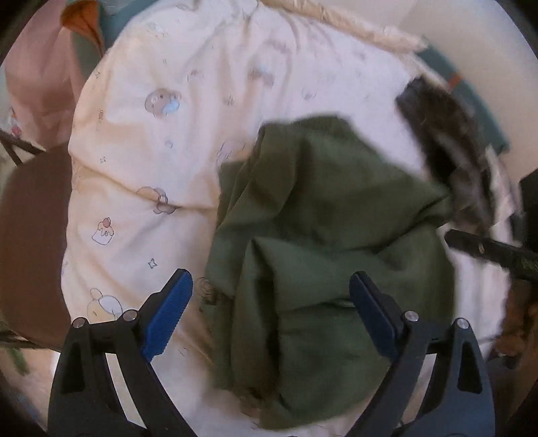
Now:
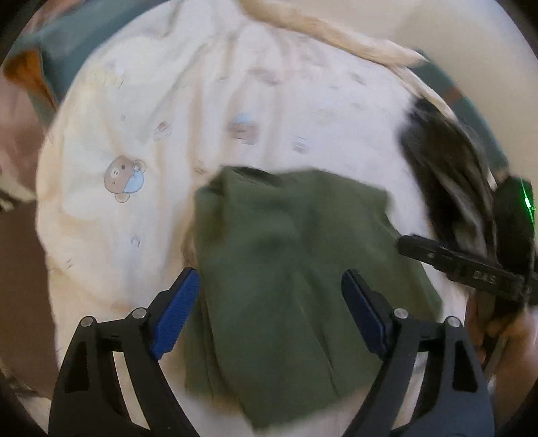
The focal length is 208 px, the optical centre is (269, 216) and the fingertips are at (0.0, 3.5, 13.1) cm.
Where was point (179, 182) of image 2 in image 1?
[210, 110]
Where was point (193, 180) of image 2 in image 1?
[222, 109]
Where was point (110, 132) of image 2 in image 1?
[152, 71]
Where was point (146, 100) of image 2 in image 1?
[181, 53]
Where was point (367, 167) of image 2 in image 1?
[369, 118]
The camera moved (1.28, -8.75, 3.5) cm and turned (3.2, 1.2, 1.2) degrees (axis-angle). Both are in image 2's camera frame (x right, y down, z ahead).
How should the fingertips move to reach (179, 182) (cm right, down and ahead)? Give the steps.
In image 1: (210, 110)
Lens distortion: too large to triangulate
Depth by eye: about 20.1 cm
Right of the camera: about -9.4 cm
Down from the camera: about -3.5 cm
Offset = (right, down, depth) - fingertips = (-9.4, -3.5, 20.1) - (0.0, 3.5, 13.1) = (-9.4, -7.0, 7.0) cm
Is that point where the fingertips would close? no
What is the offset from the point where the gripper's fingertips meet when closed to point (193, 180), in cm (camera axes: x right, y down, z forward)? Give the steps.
In image 1: (222, 109)
Lens distortion: too large to triangulate
Depth by eye: about 20.8 cm
Right of the camera: about -8.0 cm
Down from the camera: about -3.8 cm
Offset = (right, down, depth) - fingertips = (-8.0, -3.8, 20.8) - (0.0, 3.5, 13.1) = (-8.0, -7.3, 7.7) cm
Is that point where the fingertips would close? no
